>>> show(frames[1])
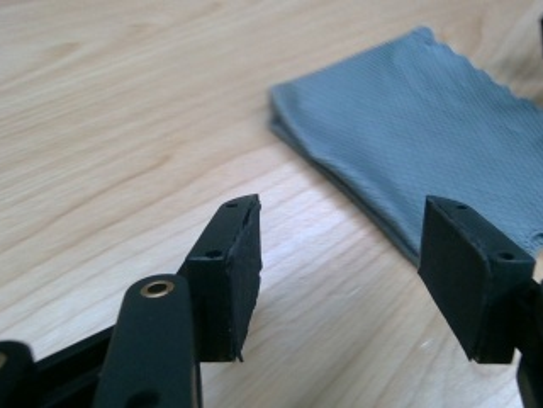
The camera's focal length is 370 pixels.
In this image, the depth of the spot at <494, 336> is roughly 0.066 meters.
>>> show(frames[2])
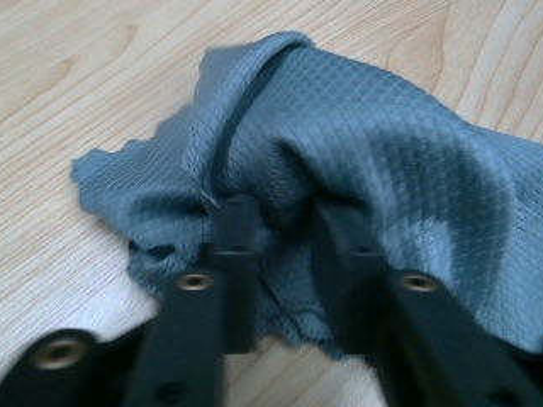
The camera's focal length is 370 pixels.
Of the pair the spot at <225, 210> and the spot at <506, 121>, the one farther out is the spot at <506, 121>.
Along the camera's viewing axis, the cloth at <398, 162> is 0.086 meters out.
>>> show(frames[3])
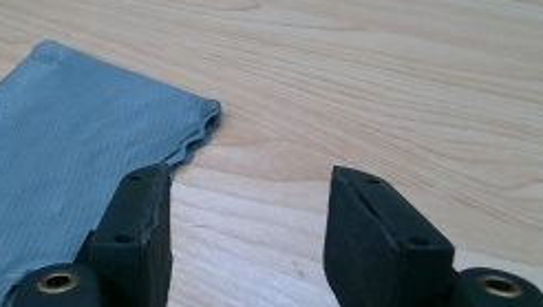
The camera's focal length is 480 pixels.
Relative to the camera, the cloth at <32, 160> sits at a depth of 0.204 meters.
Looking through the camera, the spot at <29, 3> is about 0.326 meters away.
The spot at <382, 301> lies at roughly 0.074 meters from the camera.
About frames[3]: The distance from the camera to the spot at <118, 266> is 0.070 meters.
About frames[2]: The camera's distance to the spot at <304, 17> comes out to 0.179 meters.
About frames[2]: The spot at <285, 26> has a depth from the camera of 0.175 meters.
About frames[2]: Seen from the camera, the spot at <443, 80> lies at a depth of 0.165 meters.
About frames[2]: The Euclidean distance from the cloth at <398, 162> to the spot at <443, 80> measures 0.102 meters.
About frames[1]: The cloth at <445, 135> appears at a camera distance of 0.160 meters.
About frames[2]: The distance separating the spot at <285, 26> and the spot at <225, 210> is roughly 0.123 meters.
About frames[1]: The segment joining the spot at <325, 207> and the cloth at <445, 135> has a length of 0.070 meters.
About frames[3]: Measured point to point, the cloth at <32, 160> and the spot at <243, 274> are 0.113 meters apart.
